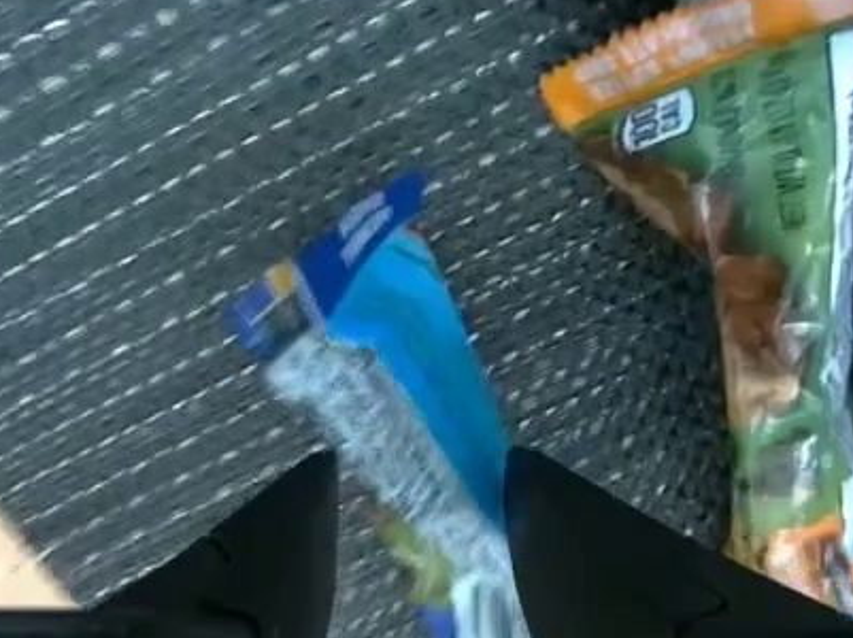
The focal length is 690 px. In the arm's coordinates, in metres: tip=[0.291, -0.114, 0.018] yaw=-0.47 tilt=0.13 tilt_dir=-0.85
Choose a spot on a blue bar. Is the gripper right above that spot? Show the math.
Blue bar: pixel (392, 411)
Going straight down, the gripper lands at: (427, 482)
Gap right in the picture ≈ -0.005 m
Gap up in the picture ≈ 0.013 m
Picture right, in the arm's axes = (cos(yaw), sin(yaw)) = (cos(-0.47), sin(-0.47)) = (0.892, -0.453)
Picture up, in the arm's axes = (-sin(yaw), cos(yaw)) = (0.453, 0.892)
Move = gap right × picture right + gap up × picture up = -0.005 × (0.892, -0.453) + 0.013 × (0.453, 0.892) = (0.001, 0.014) m
Target = tip + move = (0.291, -0.114) + (0.001, 0.014) = (0.292, -0.100) m
Length of the move = √(0.001² + 0.014²) = 0.014 m
Lined up (within 0.02 m)? 0.014 < 0.02, so yes
